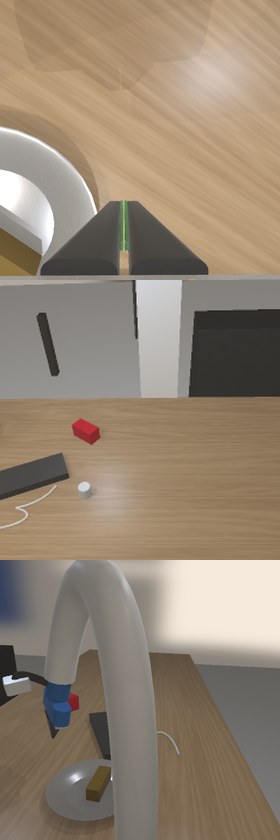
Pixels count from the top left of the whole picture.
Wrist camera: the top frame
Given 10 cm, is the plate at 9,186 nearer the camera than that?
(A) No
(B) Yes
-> (A) No
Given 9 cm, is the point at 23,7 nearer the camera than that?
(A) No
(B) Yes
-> (A) No
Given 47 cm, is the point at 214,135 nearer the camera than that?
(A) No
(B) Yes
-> (B) Yes
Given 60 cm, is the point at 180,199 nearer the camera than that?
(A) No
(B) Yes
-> (B) Yes
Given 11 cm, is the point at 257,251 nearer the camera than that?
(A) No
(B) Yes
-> (A) No
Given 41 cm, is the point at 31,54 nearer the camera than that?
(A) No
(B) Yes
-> (B) Yes
